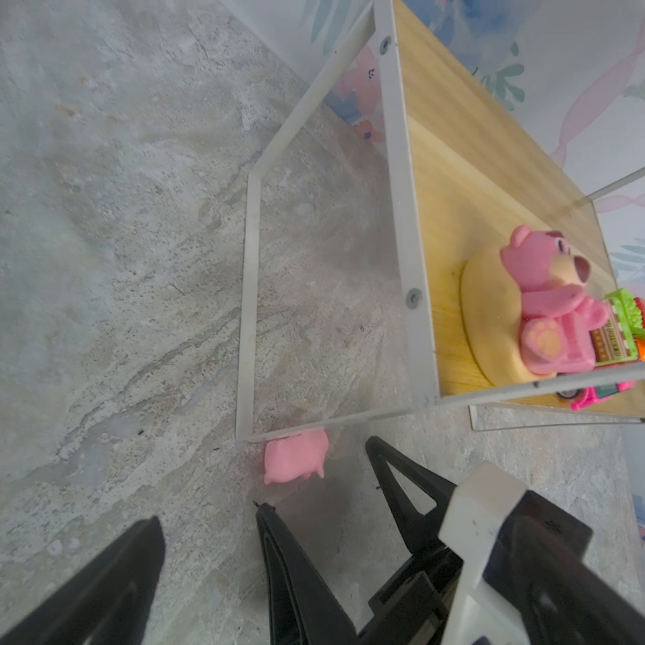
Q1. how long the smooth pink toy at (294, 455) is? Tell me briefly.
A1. The real-world length of the smooth pink toy at (294, 455) comes to approximately 0.045 m.

